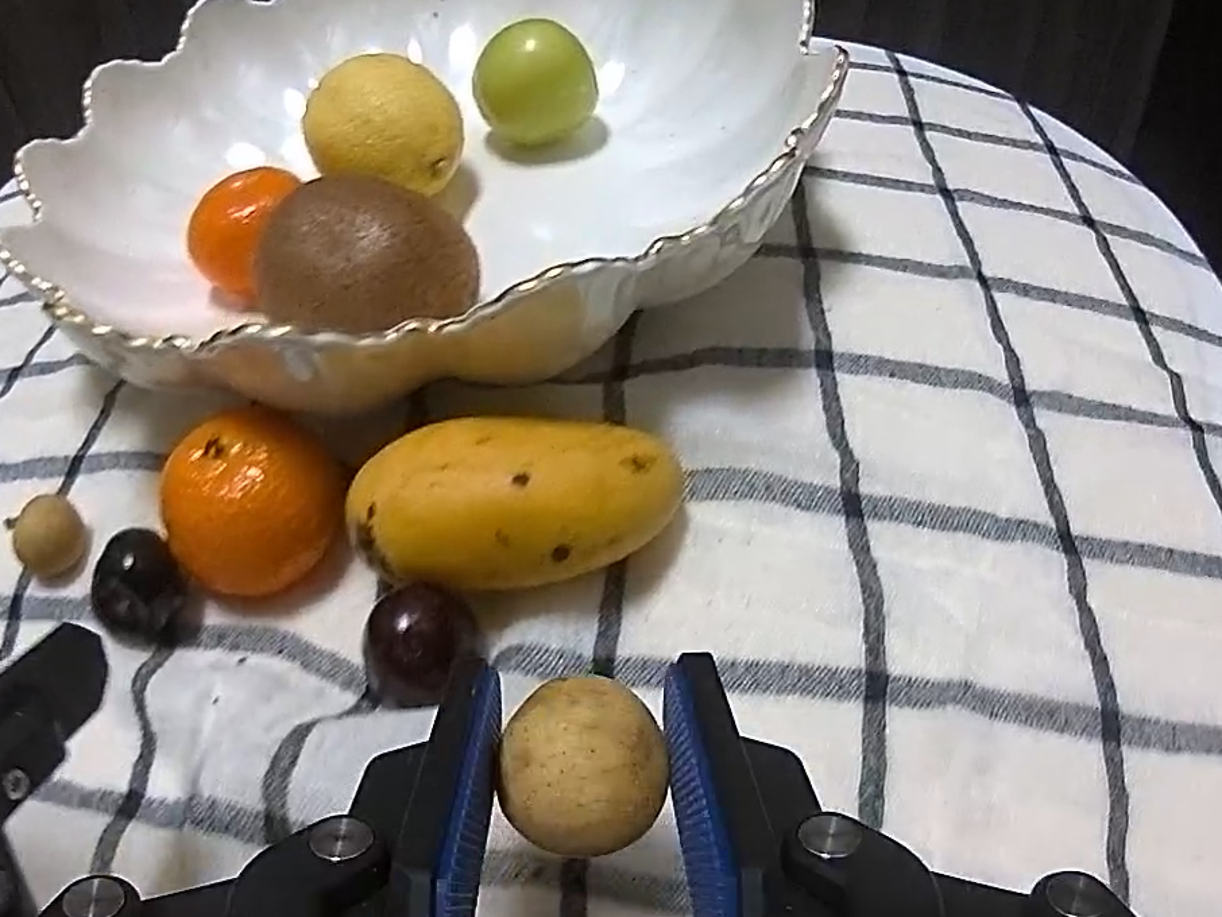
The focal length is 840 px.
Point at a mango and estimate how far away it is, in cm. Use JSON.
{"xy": [480, 503], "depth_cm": 17.0}
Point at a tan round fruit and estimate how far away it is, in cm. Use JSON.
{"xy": [584, 766], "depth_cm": 10.4}
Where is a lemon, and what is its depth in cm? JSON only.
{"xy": [382, 115], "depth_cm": 25.1}
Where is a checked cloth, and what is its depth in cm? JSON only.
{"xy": [982, 553], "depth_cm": 19.5}
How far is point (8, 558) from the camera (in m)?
0.21
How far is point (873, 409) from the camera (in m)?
0.23
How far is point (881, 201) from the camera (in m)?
0.29
